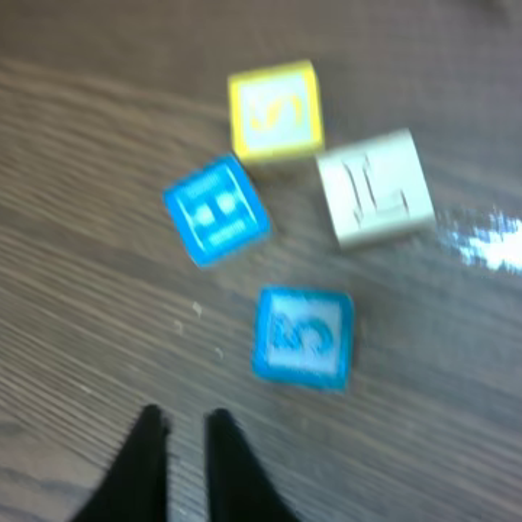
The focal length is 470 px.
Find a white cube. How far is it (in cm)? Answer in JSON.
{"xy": [376, 186], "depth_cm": 15.1}
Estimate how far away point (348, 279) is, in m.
0.179
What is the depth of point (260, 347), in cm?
15.5
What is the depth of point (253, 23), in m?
0.205
